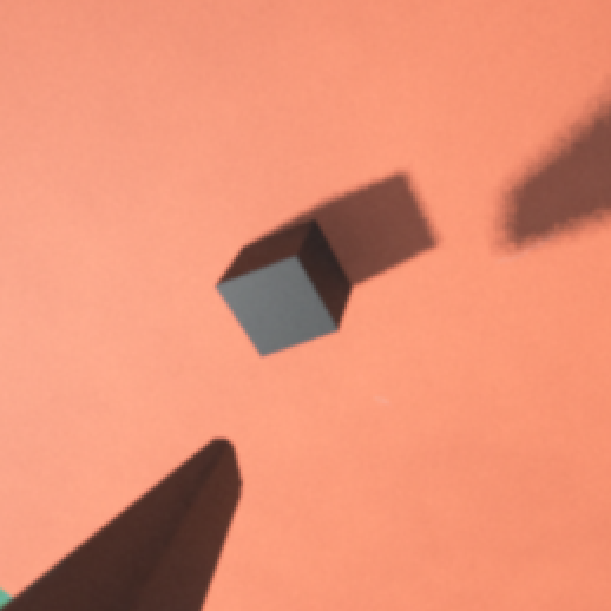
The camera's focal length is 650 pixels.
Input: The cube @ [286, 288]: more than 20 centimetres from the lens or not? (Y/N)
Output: N
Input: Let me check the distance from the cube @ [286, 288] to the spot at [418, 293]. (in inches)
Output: 1.4 inches
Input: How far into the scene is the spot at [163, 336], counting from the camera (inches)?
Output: 7.1 inches
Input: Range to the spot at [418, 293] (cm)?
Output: 15.6 centimetres
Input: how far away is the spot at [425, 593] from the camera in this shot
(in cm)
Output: 21.3 centimetres
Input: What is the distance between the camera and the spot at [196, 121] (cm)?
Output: 14.7 centimetres
